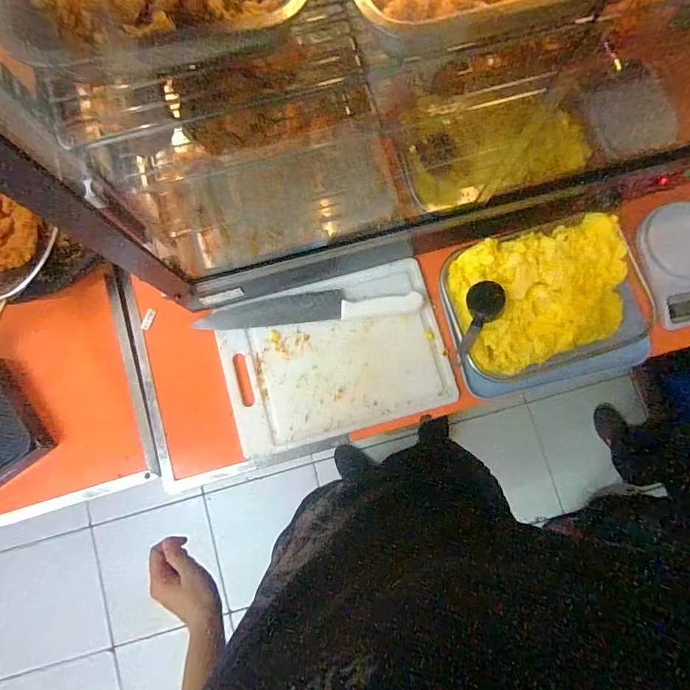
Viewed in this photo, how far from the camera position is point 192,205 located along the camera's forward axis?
0.546 metres

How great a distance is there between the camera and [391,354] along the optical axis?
66.9 cm

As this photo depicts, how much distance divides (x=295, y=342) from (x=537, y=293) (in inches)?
15.01

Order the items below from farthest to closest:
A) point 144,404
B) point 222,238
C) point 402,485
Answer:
point 144,404, point 222,238, point 402,485

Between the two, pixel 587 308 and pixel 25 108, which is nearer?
pixel 25 108

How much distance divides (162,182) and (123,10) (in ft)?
0.754

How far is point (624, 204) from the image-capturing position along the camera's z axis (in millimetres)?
638

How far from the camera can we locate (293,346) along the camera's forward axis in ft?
2.199

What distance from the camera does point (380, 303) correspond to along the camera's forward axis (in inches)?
26.33

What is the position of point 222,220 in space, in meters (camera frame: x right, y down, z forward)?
(-0.170, -0.173, 0.578)

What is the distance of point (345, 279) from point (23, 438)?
598mm

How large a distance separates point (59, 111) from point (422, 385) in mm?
544

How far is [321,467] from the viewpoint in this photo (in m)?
0.635

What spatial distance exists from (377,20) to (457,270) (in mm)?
403

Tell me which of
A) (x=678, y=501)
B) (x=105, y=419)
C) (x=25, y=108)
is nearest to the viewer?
(x=25, y=108)

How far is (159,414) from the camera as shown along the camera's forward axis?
66.2 centimetres

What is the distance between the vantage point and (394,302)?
0.671m

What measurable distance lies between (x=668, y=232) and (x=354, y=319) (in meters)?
0.533

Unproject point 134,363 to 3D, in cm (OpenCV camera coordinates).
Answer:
(-34.1, 3.0, 67.2)

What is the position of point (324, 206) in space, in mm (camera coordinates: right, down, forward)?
(-30, -206, 616)

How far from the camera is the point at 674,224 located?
0.673 m

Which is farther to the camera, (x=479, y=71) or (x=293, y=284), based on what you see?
(x=293, y=284)

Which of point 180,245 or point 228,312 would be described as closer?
point 180,245
